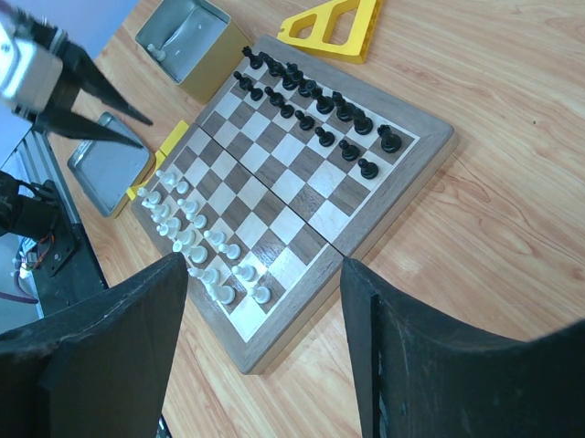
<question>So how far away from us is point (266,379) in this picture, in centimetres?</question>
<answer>around 36.9cm</answer>
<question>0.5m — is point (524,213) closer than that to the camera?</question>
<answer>yes</answer>
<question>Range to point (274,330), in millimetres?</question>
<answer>around 353mm</answer>
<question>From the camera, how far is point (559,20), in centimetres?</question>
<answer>around 34.3cm</answer>
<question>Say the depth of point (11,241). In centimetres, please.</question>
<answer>around 69.6cm</answer>
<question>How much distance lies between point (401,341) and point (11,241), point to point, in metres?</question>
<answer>around 0.821m</answer>
